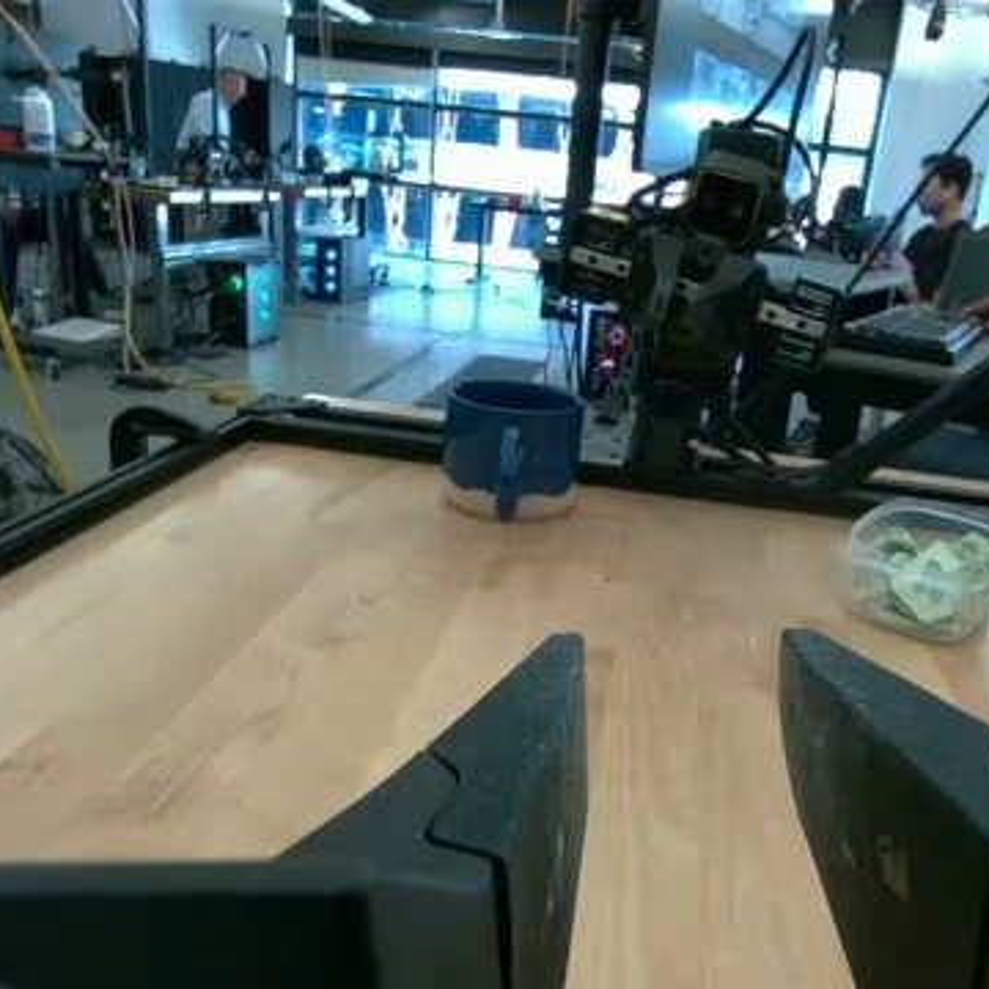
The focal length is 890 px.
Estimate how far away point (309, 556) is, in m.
0.569
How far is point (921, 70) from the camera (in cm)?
384.1
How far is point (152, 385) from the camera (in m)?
3.727
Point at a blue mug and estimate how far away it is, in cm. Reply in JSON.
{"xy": [512, 435], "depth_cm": 62.2}
